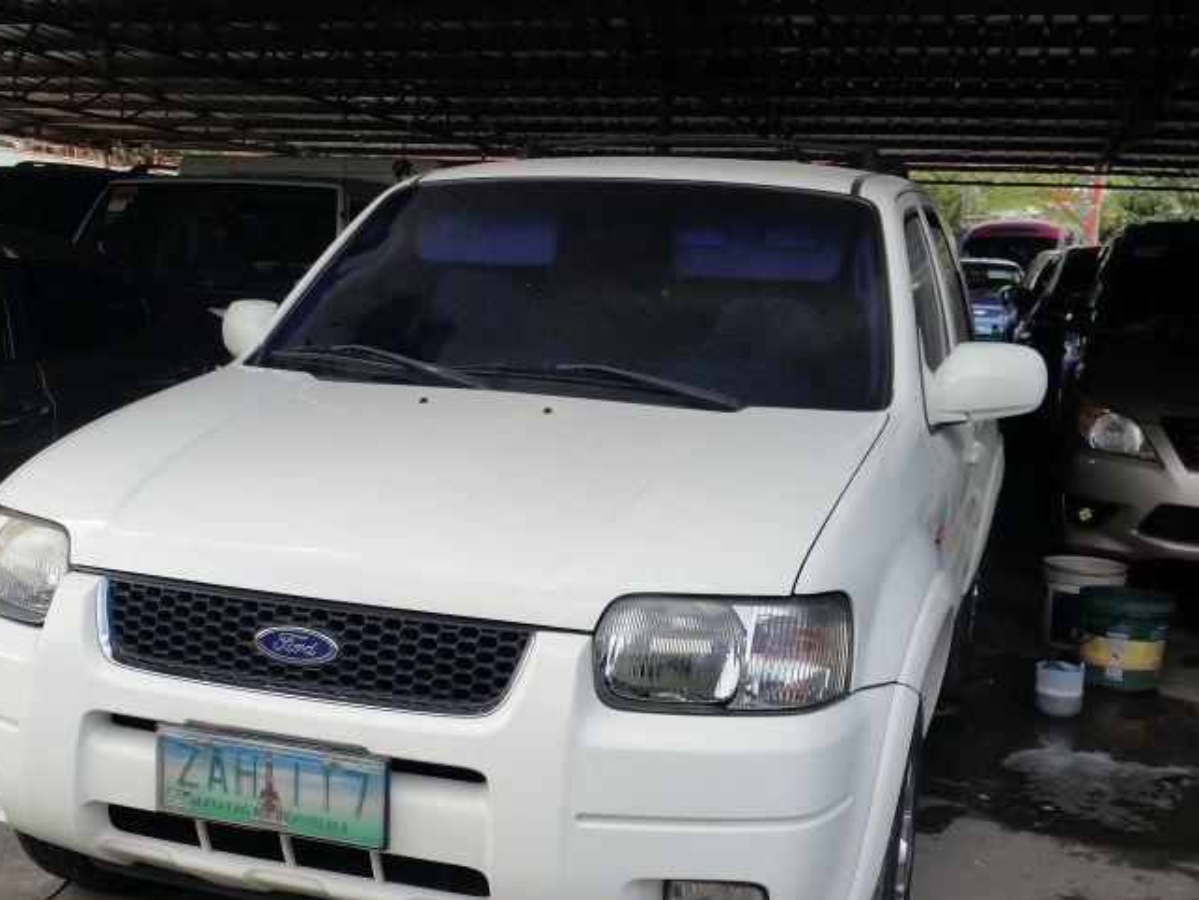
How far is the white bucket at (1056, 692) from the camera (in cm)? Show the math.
Endpoints: (1058, 659), (1058, 718)
Actual span ≈ 19.9 cm
Apparent span = 718 − 659 = 59 px
Focal length ≈ 1610 px
Distance = focal length × actual span ÷ apparent span = 1610 × 19.9 ÷ 59 = 543.0 cm
